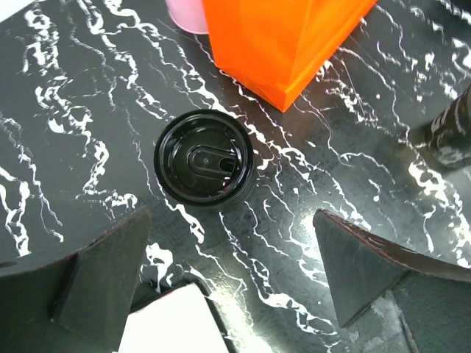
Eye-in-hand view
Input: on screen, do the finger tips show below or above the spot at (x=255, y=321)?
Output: above
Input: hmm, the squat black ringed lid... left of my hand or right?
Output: left
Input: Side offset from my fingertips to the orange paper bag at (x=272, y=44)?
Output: right: 1.2 inches
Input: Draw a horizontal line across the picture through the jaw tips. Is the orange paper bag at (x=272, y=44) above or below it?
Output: above
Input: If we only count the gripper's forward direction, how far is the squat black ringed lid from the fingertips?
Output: 4.4 inches
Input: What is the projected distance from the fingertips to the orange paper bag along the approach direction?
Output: 6.5 inches
